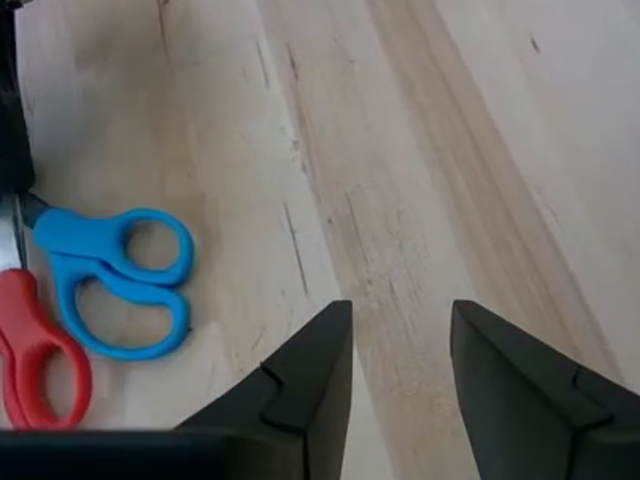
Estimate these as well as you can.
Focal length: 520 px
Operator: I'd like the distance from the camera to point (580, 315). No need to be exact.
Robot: 6 inches
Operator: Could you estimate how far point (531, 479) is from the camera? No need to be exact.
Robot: 3 inches
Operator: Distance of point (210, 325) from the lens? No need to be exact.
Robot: 8 inches
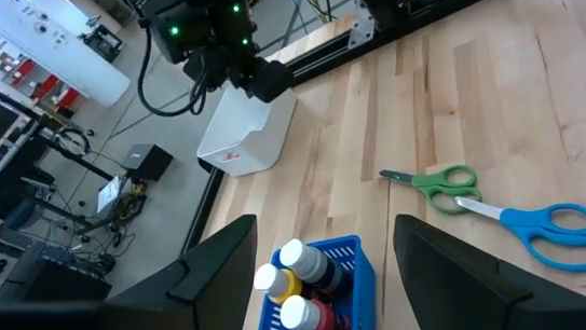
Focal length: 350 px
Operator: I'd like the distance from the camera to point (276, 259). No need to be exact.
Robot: 16 inches
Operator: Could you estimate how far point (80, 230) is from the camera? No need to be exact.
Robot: 134 inches
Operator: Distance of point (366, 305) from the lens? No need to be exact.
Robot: 13 inches
